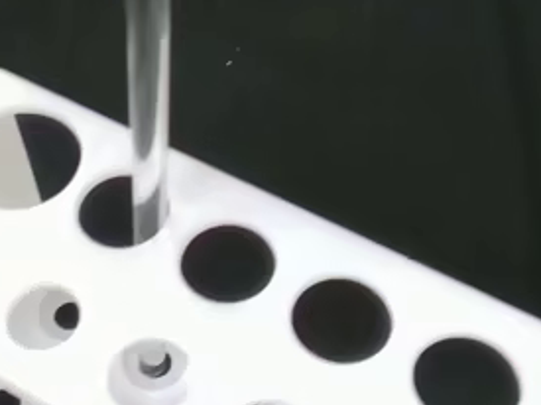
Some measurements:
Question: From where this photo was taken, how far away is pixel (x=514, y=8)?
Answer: 43.2 centimetres

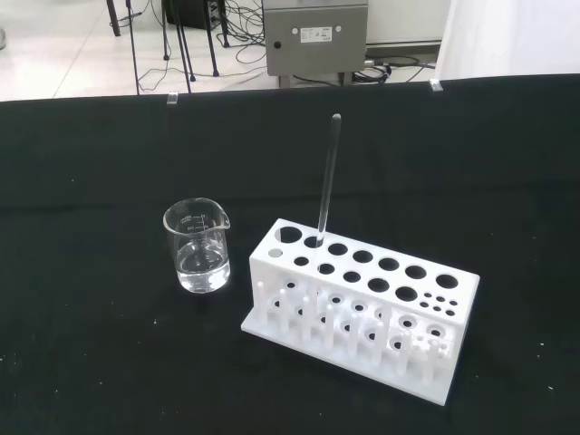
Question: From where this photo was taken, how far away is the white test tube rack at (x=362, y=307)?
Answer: 55.5 centimetres

